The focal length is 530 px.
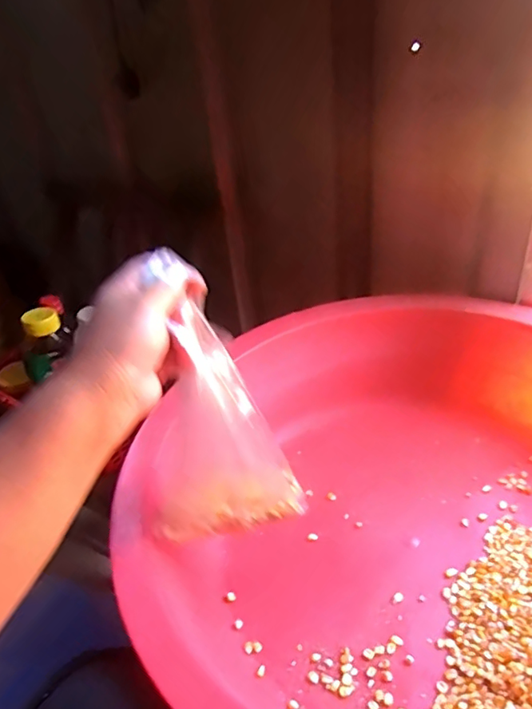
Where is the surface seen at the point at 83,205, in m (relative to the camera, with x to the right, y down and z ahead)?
(-0.337, -0.271, 1.036)

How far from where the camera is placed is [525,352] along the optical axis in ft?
2.255

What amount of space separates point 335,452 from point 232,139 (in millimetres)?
479

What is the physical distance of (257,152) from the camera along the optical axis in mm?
816

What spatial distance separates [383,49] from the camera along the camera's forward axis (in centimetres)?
68.7

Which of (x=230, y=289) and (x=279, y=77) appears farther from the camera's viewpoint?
(x=230, y=289)

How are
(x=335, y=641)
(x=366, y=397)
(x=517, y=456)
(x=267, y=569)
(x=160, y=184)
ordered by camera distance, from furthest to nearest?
(x=160, y=184) → (x=366, y=397) → (x=517, y=456) → (x=267, y=569) → (x=335, y=641)

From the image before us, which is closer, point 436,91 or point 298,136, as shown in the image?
point 436,91

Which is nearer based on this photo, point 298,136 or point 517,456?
point 517,456

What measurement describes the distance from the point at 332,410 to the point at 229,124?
0.436 metres

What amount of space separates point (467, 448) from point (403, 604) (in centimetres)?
25.6

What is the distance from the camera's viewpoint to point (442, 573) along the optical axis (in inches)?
22.18

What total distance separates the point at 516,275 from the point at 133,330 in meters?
0.542

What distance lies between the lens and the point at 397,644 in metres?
0.509

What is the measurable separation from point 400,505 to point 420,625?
6.09 inches

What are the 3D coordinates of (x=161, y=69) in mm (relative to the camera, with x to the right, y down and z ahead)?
(-142, -387, 788)

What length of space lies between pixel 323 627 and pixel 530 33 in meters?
0.661

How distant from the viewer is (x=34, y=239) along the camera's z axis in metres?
1.101

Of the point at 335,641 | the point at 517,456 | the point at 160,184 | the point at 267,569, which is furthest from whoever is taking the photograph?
the point at 160,184

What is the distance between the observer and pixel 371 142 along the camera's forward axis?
29.71 inches

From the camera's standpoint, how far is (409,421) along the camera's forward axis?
74.4 cm

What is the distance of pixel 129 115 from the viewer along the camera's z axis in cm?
84.8

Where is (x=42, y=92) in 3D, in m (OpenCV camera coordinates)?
(-0.411, -0.478, 1.058)
